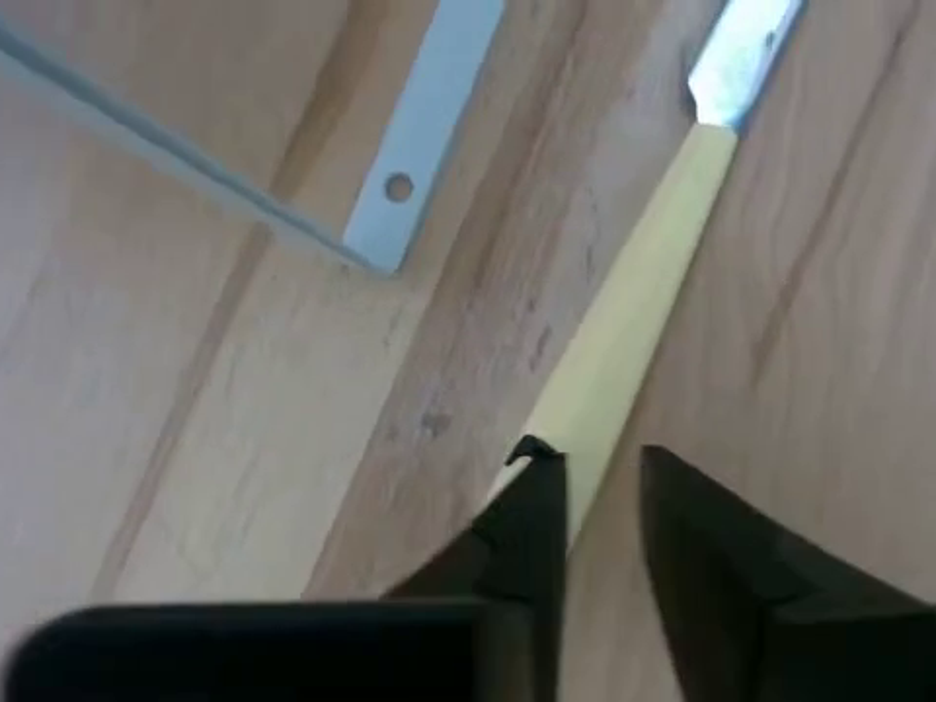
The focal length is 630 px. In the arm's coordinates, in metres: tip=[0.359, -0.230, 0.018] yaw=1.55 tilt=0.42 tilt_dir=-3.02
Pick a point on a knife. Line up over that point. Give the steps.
Knife: pixel (580, 416)
Going straight down, the gripper lands at: (596, 462)
Gap right in the image ≈ -0.003 m
Gap up in the image ≈ 0.009 m
Image right, in the arm's axes = (cos(yaw), sin(yaw)) = (cos(1.55), sin(1.55)) = (0.021, 1.000)
Image up, in the arm's axes = (-sin(yaw), cos(yaw)) = (-1.000, 0.021)
Move = gap right × image right + gap up × image up = -0.003 × (0.021, 1.000) + 0.009 × (-1.000, 0.021) = (-0.009, -0.003) m
Goal = tip + move = (0.359, -0.230) + (-0.009, -0.003) = (0.350, -0.233) m
Distance to move = √((-0.009)² + (-0.003)²) = 0.009 m
Lined up to begin with (within 0.02 m)? 0.009 < 0.02, so yes
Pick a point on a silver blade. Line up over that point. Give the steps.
Silver blade: pixel (753, 28)
Going straight down, the gripper lands at: (596, 462)
Gap right in the image ≈ 0.032 m
Gap up in the image ≈ 0.088 m
Image right, in the arm's axes = (cos(yaw), sin(yaw)) = (cos(1.55), sin(1.55)) = (0.021, 1.000)
Image up, in the arm's axes = (-sin(yaw), cos(yaw)) = (-1.000, 0.021)
Move = gap right × image right + gap up × image up = 0.032 × (0.021, 1.000) + 0.088 × (-1.000, 0.021) = (-0.087, 0.034) m
Goal = tip + move = (0.359, -0.230) + (-0.087, 0.034) = (0.272, -0.196) m
Distance to move = √((-0.087)² + 0.034²) = 0.093 m
Lined up to begin with (within 0.02 m)? 0.093 ≥ 0.02, so no
